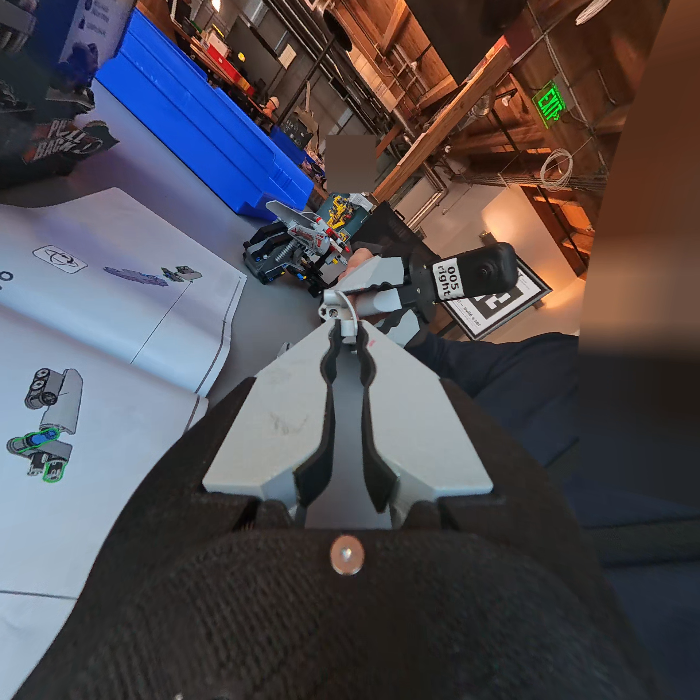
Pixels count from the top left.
**Question:** Compare the partly built grey Lego model at (x=295, y=246) with the surface at (x=549, y=43): which one is closer to the camera?
**Answer:** The partly built grey Lego model at (x=295, y=246).

**Question:** For this image, determine the depth of the open instruction booklet at (x=113, y=303).
**Answer:** Approx. 15.1 cm.

**Question:** At what distance from the camera does the white curved Lego panel at (x=334, y=301) appear?
**Answer:** Approx. 14.1 cm.

**Question:** Along the viewing direction, how far away is the blue bin at (x=197, y=125)?
**Answer:** Approx. 39.9 cm.

**Question:** Is the surface at (x=182, y=270) nearer to the point the photo was taken from than the surface at (x=73, y=275)?
**Answer:** No.

**Question:** For the log: distance between the white curved Lego panel at (x=334, y=301) and the blue bin at (x=197, y=125)?
**Answer:** Approx. 43.1 cm.

**Question:** Camera-to-surface at (x=257, y=316) range?
**Answer:** Approx. 28.3 cm.

**Question:** How far off is the surface at (x=558, y=201) from whoever took this picture?
**Answer:** Approx. 455.0 cm.

